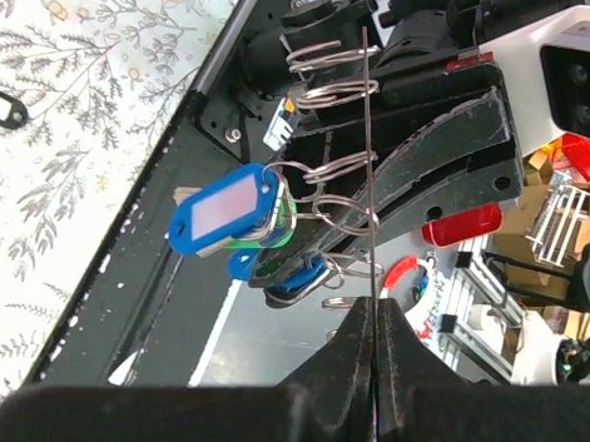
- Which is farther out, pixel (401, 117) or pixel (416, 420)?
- pixel (401, 117)
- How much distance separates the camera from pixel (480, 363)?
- approximately 889 mm
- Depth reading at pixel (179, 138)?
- approximately 501 mm
